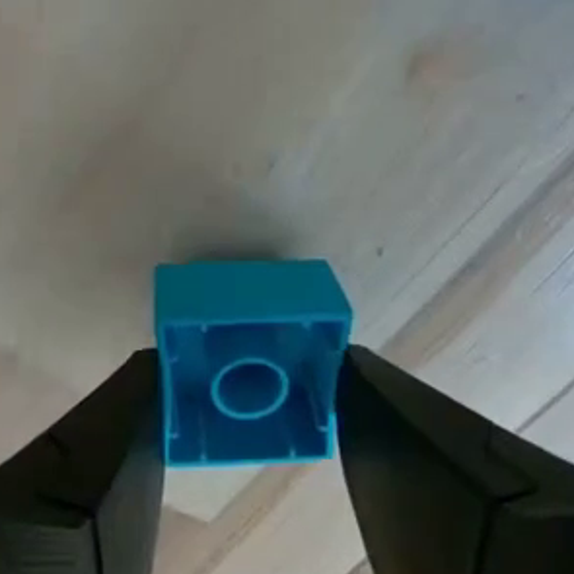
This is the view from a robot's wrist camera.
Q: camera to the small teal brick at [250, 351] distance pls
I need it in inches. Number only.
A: 4.0
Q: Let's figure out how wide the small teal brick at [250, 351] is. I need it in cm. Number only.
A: 2.9
